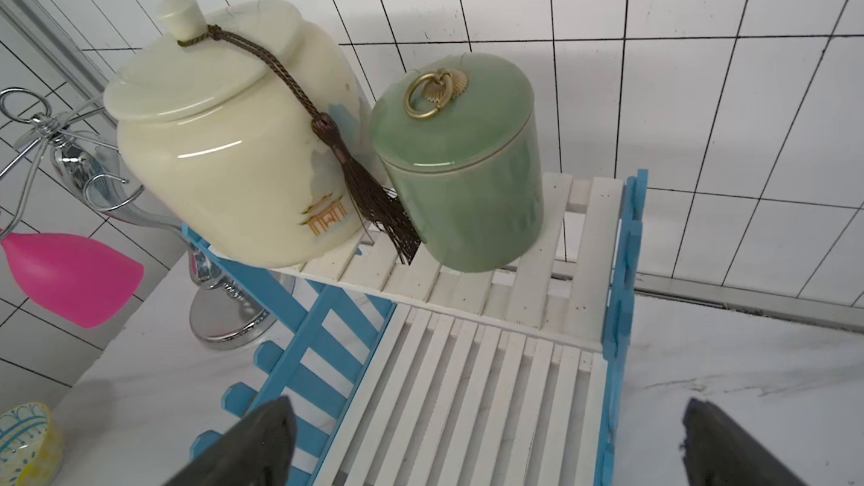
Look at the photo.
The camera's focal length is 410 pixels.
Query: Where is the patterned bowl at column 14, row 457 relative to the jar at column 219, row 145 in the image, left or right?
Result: left
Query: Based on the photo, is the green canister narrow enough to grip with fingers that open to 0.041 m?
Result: no
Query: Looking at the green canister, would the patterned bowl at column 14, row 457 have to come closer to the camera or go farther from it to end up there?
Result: closer
